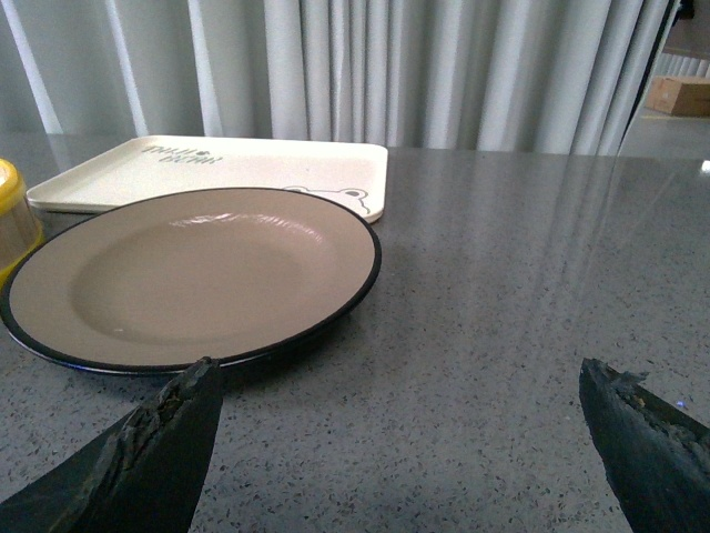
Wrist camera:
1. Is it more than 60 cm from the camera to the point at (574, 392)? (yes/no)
no
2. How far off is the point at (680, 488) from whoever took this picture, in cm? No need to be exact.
about 7 cm
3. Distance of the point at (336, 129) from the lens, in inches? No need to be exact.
about 28 in
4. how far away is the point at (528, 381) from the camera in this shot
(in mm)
about 260 mm
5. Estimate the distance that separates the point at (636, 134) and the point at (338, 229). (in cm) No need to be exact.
about 61 cm
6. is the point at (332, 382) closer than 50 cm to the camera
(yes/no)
yes
